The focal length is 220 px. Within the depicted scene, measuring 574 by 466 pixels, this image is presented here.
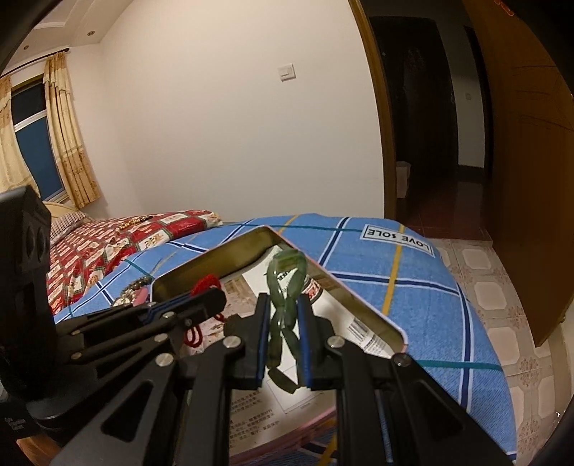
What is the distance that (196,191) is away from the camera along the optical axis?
162.3 centimetres

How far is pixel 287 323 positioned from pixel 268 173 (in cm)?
130.7

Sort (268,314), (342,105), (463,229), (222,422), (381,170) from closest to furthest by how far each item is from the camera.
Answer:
(222,422), (268,314), (342,105), (381,170), (463,229)

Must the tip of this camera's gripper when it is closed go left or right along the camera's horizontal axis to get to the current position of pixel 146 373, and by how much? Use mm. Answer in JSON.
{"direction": "left", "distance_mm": 47}

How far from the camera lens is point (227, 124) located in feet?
3.972

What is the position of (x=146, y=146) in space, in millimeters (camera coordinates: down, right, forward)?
(-870, -1180, 1540)

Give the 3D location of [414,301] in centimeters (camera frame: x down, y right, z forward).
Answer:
(4.8, 11.4, 15.8)

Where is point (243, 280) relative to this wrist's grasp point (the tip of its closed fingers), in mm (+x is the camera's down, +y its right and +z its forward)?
(3, -42, 116)

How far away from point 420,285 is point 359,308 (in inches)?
3.09

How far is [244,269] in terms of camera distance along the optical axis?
260mm

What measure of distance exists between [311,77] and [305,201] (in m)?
0.748

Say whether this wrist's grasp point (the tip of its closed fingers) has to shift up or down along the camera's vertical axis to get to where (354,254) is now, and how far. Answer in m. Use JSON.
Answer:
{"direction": "up", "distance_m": 0.026}

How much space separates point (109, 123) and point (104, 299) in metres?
2.356

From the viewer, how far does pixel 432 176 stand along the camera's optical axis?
6.722ft

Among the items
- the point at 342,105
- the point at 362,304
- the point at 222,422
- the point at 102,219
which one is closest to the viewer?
the point at 222,422

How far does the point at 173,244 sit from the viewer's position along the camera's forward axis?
35.7 cm

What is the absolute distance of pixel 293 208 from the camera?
1.400 metres

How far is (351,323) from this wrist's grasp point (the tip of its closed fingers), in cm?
6.7

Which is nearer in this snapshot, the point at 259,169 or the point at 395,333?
the point at 395,333

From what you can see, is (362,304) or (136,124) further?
(136,124)

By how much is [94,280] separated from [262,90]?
1.198 m

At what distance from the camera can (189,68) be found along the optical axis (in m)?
1.030

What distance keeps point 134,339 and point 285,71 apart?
128.1cm

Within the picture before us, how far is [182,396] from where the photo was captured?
0.060m

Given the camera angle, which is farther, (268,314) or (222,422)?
(268,314)

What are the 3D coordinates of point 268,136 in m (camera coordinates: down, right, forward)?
(-0.630, -0.068, 1.173)

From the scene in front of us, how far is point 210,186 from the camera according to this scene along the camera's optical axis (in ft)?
5.057
